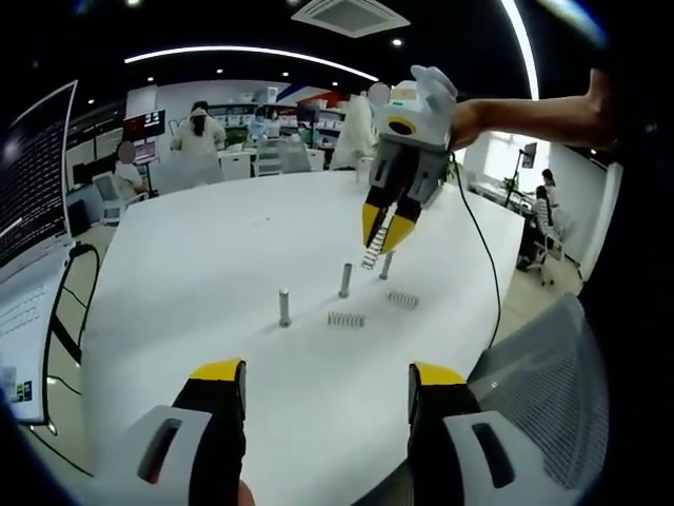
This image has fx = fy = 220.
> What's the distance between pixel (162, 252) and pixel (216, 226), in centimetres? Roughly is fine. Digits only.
17
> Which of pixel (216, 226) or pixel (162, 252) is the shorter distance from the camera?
pixel (162, 252)
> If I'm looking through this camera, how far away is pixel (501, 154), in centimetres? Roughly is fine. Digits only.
357
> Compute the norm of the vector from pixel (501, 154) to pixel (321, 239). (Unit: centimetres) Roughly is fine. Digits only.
555
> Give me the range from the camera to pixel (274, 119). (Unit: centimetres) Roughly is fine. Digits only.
445
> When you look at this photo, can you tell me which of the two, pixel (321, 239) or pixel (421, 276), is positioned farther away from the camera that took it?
pixel (321, 239)
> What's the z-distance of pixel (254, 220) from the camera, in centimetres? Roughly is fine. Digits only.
59
